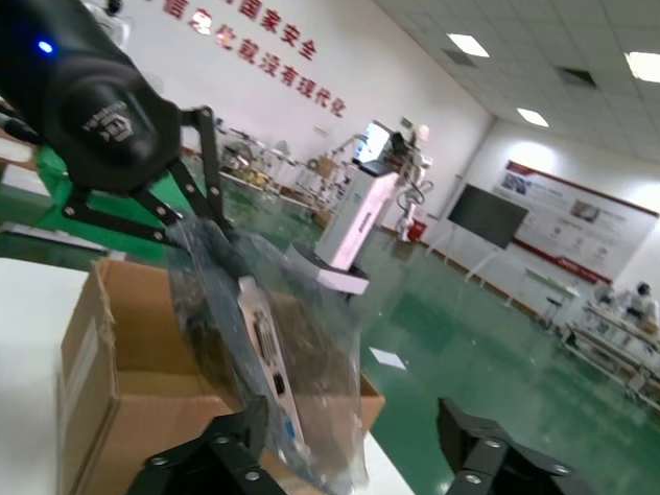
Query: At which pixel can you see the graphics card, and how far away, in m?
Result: (261, 348), 0.22 meters
